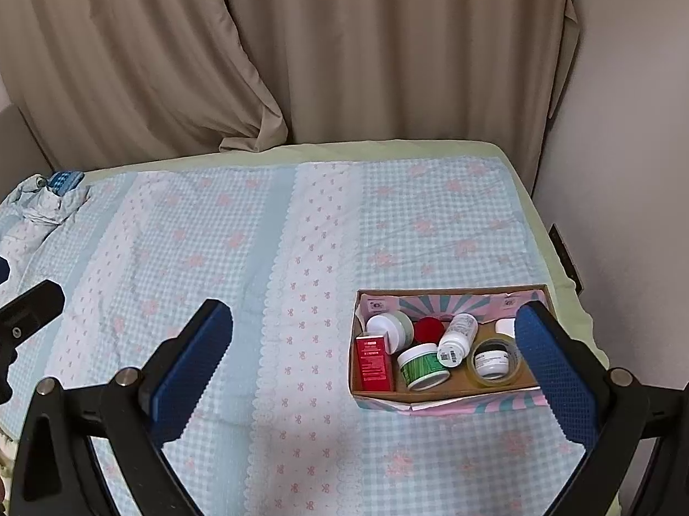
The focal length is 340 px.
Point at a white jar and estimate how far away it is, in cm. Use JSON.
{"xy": [391, 328], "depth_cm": 48.4}
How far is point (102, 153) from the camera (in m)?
1.03
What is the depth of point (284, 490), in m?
0.35
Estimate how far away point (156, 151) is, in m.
1.00
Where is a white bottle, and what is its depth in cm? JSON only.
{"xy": [457, 339], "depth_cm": 44.9}
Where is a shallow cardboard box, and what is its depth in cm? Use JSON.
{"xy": [387, 400], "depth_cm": 40.0}
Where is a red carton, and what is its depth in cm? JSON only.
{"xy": [373, 362], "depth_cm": 44.2}
